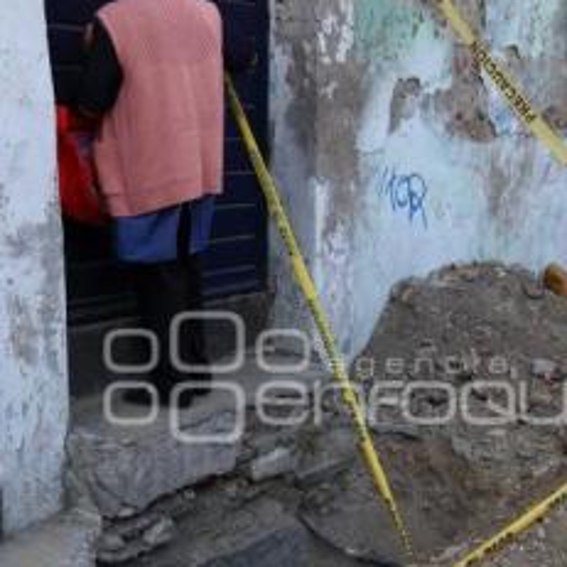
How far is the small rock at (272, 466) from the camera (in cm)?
382.0
